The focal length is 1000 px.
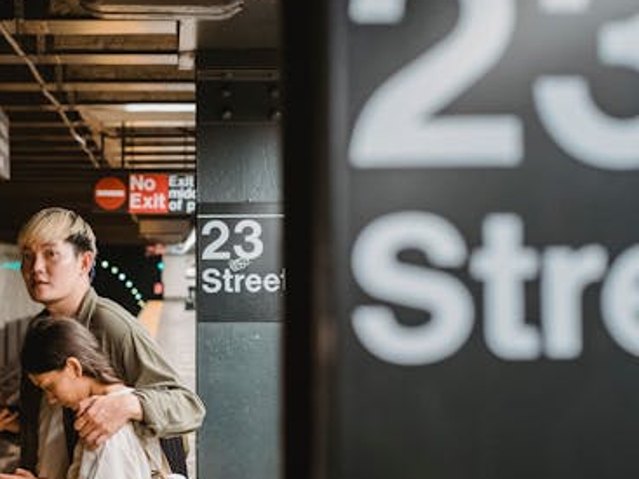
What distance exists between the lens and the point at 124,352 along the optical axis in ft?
11.1

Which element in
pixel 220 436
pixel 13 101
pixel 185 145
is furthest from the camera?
pixel 185 145

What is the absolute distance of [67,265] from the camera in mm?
3404

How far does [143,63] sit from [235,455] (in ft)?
11.0

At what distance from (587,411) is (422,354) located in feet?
0.68

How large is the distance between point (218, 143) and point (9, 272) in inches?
1212

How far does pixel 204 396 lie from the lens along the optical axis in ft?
19.7

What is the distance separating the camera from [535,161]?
1.19 m

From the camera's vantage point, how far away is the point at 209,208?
20.3 ft

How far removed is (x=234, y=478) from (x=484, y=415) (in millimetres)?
4980

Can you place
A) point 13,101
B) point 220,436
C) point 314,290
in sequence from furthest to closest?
1. point 13,101
2. point 220,436
3. point 314,290

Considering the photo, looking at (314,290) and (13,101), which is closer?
(314,290)

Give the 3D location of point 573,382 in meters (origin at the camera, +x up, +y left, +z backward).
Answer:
(-0.17, -0.30, -1.19)

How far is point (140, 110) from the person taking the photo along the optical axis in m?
9.50

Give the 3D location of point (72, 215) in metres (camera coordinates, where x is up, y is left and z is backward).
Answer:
(0.09, 0.87, -3.52)

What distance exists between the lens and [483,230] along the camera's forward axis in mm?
1185

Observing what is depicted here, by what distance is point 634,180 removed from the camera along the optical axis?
120 centimetres

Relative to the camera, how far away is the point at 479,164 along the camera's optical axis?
1.19m

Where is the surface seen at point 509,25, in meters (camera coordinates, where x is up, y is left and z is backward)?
(0.25, -0.22, -1.18)

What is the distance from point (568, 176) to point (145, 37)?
22.1 ft

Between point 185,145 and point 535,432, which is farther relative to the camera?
point 185,145

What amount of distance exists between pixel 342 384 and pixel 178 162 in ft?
47.1

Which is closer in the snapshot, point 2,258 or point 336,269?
point 336,269
